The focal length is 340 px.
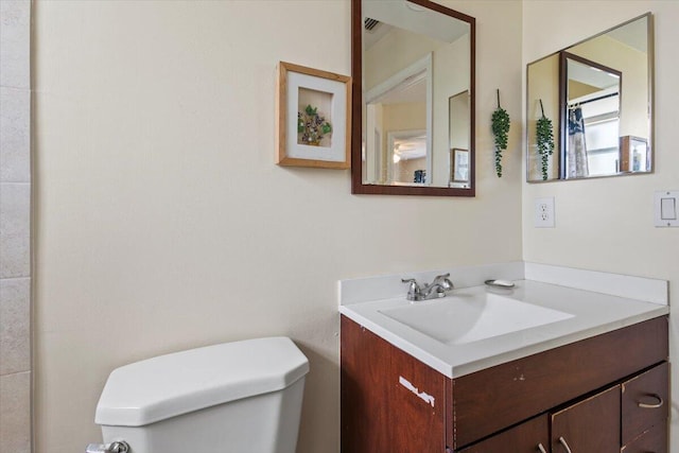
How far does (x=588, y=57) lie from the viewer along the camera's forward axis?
1.23 meters

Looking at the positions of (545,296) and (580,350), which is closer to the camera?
(580,350)

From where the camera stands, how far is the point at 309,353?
106 cm

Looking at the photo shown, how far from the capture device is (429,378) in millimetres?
729

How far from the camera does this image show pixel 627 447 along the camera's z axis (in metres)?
0.94

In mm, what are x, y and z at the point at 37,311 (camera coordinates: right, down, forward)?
(-690, 194, 767)

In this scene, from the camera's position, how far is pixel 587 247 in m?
1.25

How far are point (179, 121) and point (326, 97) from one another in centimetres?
44

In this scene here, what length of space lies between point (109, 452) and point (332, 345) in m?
0.62

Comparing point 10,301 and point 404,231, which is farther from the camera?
point 404,231

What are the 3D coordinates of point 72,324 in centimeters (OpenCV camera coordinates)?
(-63, 23, 80)

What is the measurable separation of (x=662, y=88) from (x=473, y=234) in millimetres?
731

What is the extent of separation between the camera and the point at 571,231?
51.3 inches

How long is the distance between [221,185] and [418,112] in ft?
2.46

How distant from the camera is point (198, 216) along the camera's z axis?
917mm

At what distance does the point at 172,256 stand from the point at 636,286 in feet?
4.74

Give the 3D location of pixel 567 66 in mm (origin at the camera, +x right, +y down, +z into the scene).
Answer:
(876, -617, 1292)

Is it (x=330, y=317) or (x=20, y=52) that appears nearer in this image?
(x=20, y=52)

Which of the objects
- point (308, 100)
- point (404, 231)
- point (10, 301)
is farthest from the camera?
point (404, 231)

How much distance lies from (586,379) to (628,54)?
1.05 meters

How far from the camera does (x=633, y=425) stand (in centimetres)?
95

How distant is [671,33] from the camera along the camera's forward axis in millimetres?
1033

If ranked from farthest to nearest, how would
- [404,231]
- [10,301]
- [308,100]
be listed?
[404,231] → [308,100] → [10,301]
